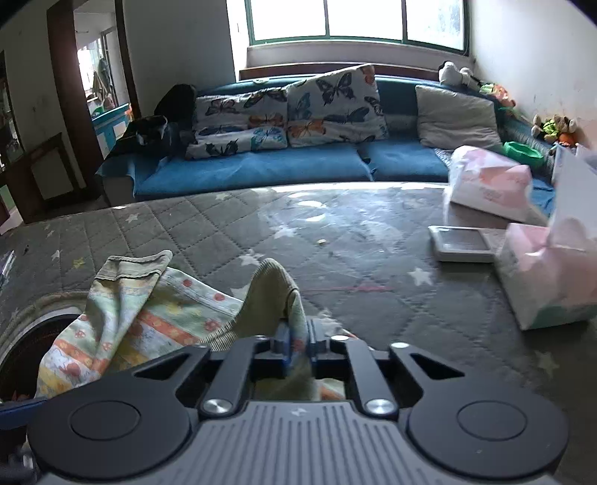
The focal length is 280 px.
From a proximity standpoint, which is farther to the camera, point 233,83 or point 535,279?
point 233,83

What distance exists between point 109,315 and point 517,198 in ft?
1.558

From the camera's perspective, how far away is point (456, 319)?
0.634ft

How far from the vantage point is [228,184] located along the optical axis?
1176mm

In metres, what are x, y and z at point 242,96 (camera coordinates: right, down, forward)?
(-0.350, -0.998, 1.469)

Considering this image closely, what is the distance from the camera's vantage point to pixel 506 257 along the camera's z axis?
206 millimetres

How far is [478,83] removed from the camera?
1.380m

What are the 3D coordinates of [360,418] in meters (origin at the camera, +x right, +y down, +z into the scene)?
(0.013, 0.035, 0.052)

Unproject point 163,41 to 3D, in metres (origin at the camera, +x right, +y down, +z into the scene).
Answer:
(-0.942, -1.513, 1.307)

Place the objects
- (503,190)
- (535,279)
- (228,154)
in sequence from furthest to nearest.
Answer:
(228,154) > (503,190) > (535,279)

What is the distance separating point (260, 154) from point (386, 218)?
1232 mm

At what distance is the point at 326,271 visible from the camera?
0.246m

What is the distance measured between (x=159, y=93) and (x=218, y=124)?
657 millimetres

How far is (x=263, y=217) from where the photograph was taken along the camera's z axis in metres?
0.319

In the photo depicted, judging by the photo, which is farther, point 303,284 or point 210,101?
point 210,101

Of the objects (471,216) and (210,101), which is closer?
(471,216)

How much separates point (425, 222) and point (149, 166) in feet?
4.705

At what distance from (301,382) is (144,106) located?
7.369 feet

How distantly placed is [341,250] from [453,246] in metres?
0.114

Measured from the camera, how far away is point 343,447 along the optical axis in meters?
0.044

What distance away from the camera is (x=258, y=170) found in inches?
48.29

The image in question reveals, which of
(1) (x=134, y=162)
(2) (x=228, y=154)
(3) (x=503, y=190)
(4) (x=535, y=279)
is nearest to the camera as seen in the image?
(4) (x=535, y=279)

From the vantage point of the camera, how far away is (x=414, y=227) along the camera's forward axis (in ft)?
0.940
